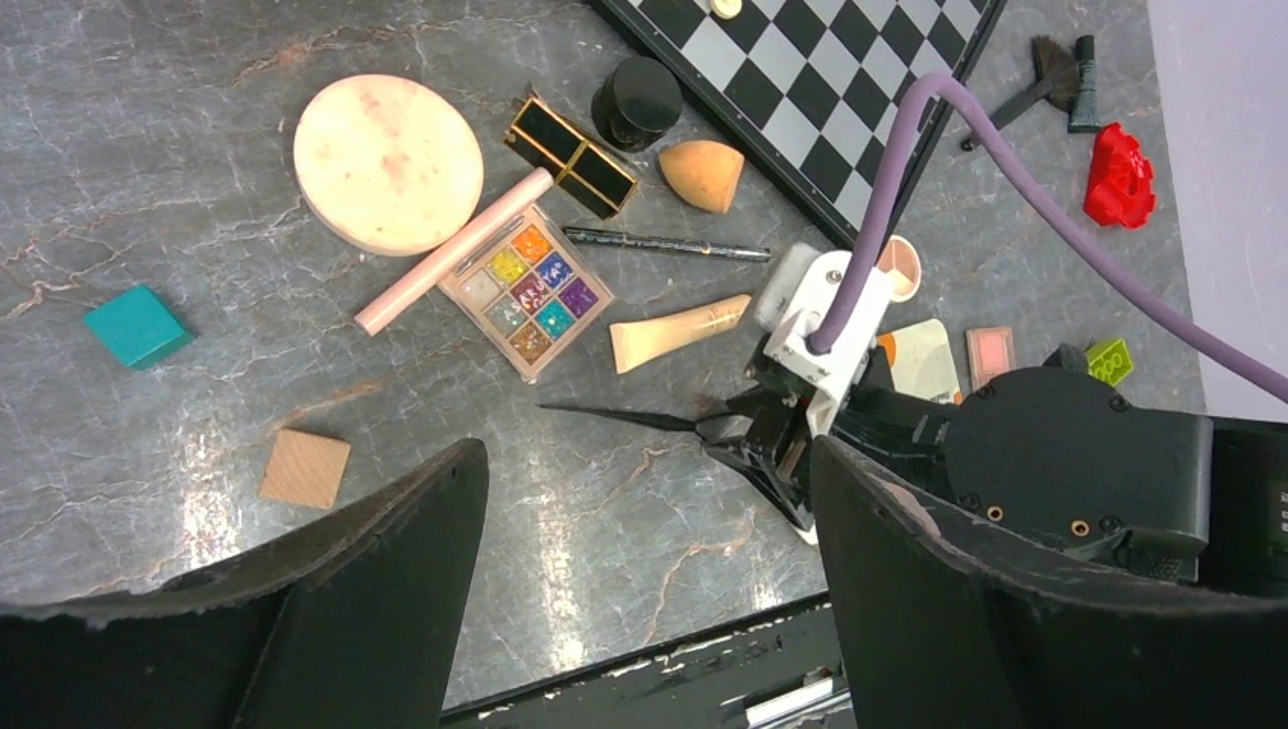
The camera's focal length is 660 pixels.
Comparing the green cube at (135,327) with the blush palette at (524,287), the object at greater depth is the blush palette.
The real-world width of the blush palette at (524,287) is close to 6.9 centimeters.
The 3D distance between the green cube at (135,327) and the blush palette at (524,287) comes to 17.0 centimeters.
